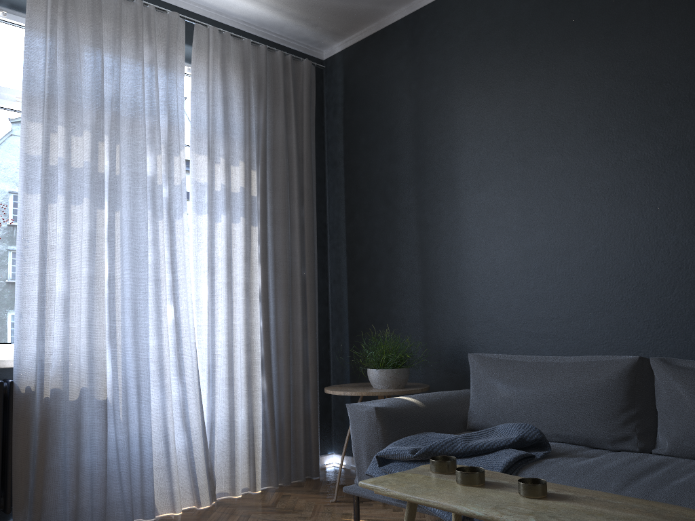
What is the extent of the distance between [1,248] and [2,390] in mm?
793

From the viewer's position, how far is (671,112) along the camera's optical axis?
267cm

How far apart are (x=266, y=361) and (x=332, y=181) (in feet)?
4.74

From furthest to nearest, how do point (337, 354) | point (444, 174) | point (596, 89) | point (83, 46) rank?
point (337, 354), point (444, 174), point (83, 46), point (596, 89)

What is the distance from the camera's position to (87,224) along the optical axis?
10.0 ft

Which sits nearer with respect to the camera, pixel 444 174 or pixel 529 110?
pixel 529 110

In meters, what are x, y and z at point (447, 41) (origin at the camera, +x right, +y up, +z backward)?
(0.60, 1.38, -3.63)

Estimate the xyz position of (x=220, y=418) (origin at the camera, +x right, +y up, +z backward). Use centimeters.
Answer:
(-73, -85, -346)

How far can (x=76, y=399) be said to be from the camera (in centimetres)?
289

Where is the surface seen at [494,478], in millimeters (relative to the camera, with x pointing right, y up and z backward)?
(372, -528, -1523)

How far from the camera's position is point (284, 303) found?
3.78 m

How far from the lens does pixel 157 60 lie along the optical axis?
3.42 meters

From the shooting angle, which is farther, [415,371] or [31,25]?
[415,371]

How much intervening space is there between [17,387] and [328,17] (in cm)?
289

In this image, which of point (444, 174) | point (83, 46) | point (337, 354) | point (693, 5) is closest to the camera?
point (693, 5)

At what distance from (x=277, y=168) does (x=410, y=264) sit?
1051mm

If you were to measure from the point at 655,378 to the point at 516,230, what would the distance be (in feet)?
3.58

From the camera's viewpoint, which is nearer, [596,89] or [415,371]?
[596,89]

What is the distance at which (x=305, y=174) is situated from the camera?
400 centimetres

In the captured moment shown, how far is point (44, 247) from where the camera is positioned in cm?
285

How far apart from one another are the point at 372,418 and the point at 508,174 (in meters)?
1.52

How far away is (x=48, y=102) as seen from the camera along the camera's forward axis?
2.93 meters

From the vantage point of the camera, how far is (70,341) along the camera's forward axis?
290 centimetres
